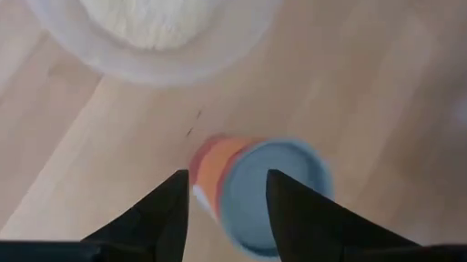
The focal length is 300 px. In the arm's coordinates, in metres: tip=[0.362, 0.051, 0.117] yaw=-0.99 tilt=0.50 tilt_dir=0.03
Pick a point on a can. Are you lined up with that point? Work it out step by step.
Can: at (234, 159)
Going straight down, the gripper lands at: (170, 165)
Error right in the picture ≈ 0.020 m
Error up in the picture ≈ 0.007 m
Picture right, in the arm's axes = (cos(yaw), sin(yaw)) = (cos(-0.99), sin(-0.99)) = (0.549, -0.836)
Picture up, in the arm's axes = (-sin(yaw), cos(yaw)) = (0.836, 0.549)
Move = error right × picture right + error up × picture up = 0.020 × (0.549, -0.836) + 0.007 × (0.836, 0.549) = (0.017, -0.013) m
Goal = tip + move = (0.362, 0.051) + (0.017, -0.013) = (0.379, 0.038) m
Length of the move = √(0.017² + (-0.013)²) = 0.021 m
Lined up (within 0.02 m)? 0.021 ≥ 0.02, so no
